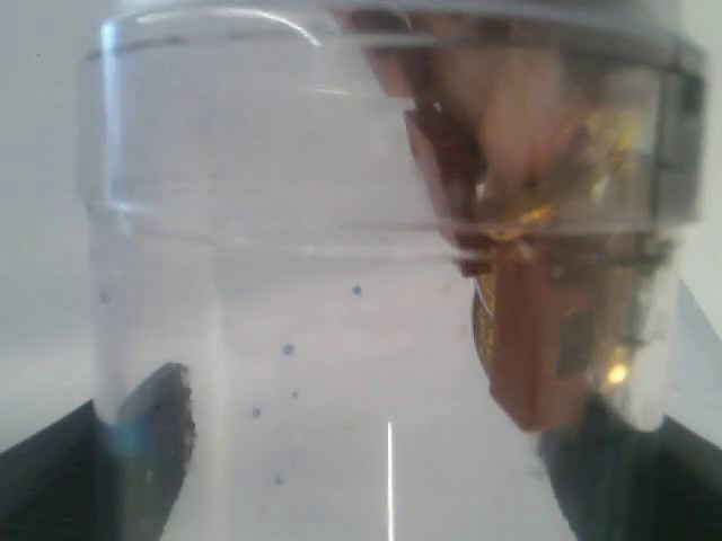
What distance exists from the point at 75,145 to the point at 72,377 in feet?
0.541

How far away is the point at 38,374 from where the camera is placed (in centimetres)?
39.5

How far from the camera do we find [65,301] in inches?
15.84

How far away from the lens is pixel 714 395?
481mm

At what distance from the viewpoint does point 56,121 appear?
406 mm

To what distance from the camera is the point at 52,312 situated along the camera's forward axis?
40.0 centimetres

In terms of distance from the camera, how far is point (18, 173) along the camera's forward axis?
0.402 m

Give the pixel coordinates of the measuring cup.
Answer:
[283, 283]

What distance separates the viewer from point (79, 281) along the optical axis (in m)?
0.402

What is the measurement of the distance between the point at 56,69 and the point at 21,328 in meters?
0.188

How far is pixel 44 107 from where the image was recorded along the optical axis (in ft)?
1.332

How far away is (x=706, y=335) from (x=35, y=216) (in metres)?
0.544

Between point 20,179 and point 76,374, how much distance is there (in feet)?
0.475

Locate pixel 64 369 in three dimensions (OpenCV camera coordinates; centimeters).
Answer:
(-20.8, 8.7, 39.6)

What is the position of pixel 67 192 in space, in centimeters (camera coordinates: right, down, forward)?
(-21.1, -3.9, 40.4)
